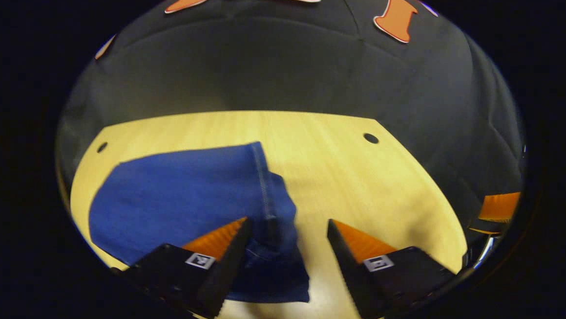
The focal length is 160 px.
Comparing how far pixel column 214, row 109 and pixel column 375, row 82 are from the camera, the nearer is pixel column 375, row 82.
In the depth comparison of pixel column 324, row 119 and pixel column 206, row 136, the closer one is pixel column 206, row 136.
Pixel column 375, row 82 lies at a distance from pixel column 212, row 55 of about 50.3 cm.
